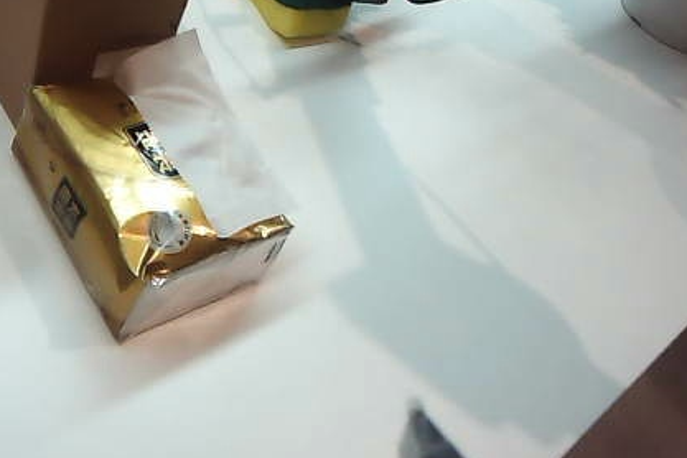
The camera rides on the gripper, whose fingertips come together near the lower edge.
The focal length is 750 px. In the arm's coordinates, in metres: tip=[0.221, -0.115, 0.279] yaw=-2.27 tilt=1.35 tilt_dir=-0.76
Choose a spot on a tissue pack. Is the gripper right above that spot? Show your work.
Tissue pack: pixel (140, 218)
Going straight down, the gripper lands: below the picture
Error right in the picture ≈ 0.009 m
Error up in the picture ≈ 0.204 m
Picture right, in the arm's axes = (cos(yaw), sin(yaw)) = (cos(-2.27), sin(-2.27)) = (-0.644, -0.765)
Picture up, in the arm's axes = (-sin(yaw), cos(yaw)) = (0.765, -0.644)
Move = error right × picture right + error up × picture up = 0.009 × (-0.644, -0.765) + 0.204 × (0.765, -0.644) = (0.150, -0.138) m
Goal = tip + move = (0.221, -0.115) + (0.150, -0.138) = (0.371, -0.253) m
Length of the move = √(0.150² + (-0.138)²) = 0.204 m
Lined up (within 0.02 m)? 0.204 ≥ 0.02, so no
